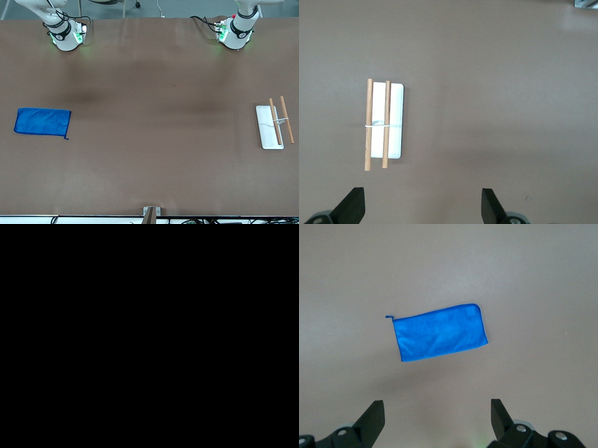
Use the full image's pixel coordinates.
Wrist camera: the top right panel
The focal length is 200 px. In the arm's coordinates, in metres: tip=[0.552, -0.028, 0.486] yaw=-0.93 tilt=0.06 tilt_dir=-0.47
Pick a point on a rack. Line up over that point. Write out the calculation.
Rack: pixel (386, 123)
Spot straight below the gripper: (425, 134)
Error right in the image ~ -0.104 m
Error up in the image ~ 0.046 m
Image right, in the arm's axes = (cos(yaw), sin(yaw)) = (cos(-0.93), sin(-0.93)) = (0.598, -0.802)
Image up, in the arm's axes = (-sin(yaw), cos(yaw)) = (0.802, 0.598)
Move = error right * image right + error up * image up = -0.104 * (0.598, -0.802) + 0.046 * (0.802, 0.598) = (-0.025, 0.111) m
New position = tip + move = (0.552, -0.028) + (-0.025, 0.111) = (0.527, 0.083) m
Distance to move = sqrt((-0.025)**2 + 0.111**2) = 0.114 m
Lined up before the move (within 0.02 m)? 0.114 >= 0.02, so no
